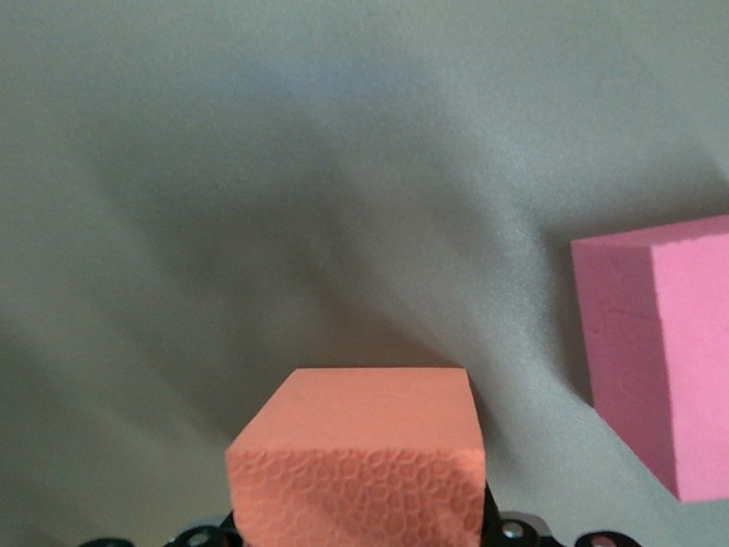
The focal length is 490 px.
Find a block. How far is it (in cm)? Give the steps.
Pixel: (356, 472)
Edge pixels: (231, 486), (484, 486)
Size in the image = 484 − 231 = 253 px
True size ≈ 5.6 cm
Depth = focal length × true size / size in the image = 490 × 5.6 / 253 = 10.8 cm
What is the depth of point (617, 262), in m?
0.120
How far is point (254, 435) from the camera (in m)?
0.112
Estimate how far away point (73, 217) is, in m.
0.165
